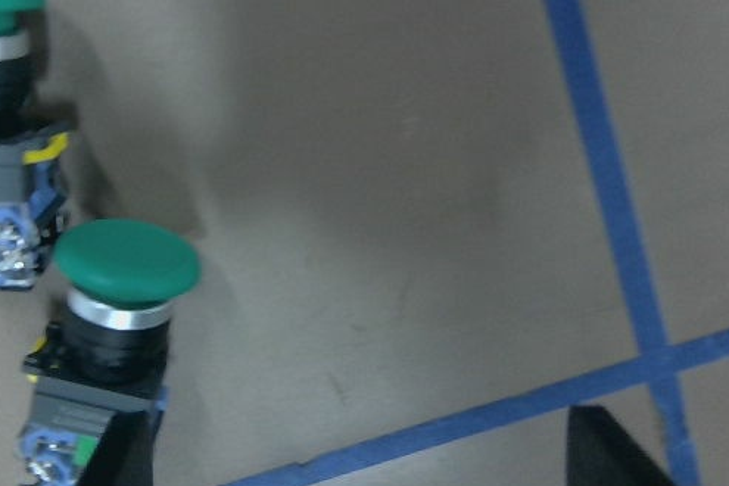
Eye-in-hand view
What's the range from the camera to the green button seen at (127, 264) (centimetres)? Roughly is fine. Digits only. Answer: 18
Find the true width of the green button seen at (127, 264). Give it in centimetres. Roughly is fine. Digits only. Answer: 4
